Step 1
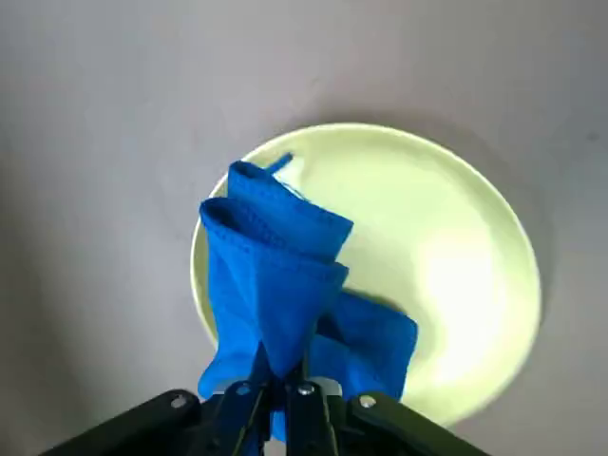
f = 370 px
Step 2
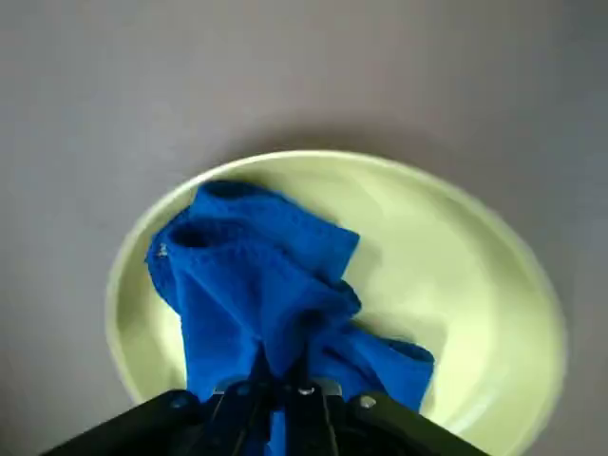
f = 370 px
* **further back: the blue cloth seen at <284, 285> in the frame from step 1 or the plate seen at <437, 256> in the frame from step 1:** plate
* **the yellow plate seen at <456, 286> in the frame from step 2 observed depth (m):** 0.167
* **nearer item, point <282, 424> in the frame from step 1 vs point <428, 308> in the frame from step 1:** point <282, 424> in the frame from step 1
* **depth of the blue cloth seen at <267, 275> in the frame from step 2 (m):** 0.150
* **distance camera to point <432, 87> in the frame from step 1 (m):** 0.167
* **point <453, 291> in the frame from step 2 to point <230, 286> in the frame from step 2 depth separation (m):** 0.023
